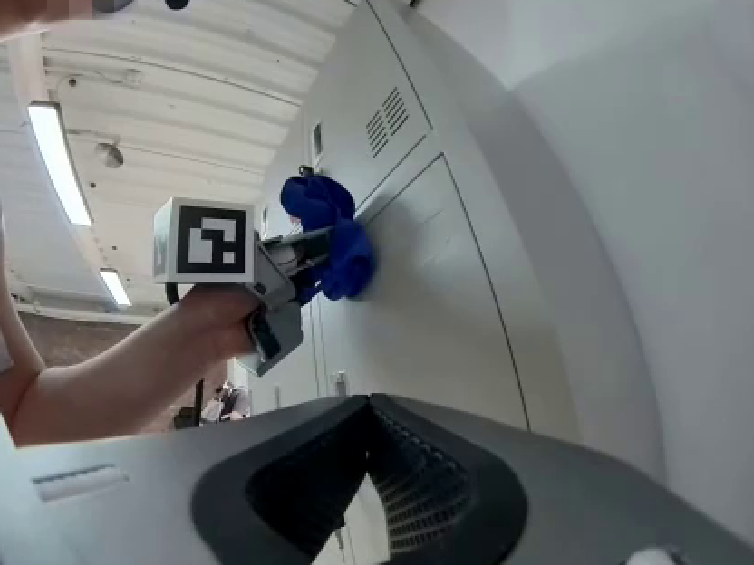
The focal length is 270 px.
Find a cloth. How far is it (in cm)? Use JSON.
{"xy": [319, 203], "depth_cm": 27.5}
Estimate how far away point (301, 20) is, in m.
1.157
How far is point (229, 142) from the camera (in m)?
1.787
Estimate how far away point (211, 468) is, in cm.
5.0
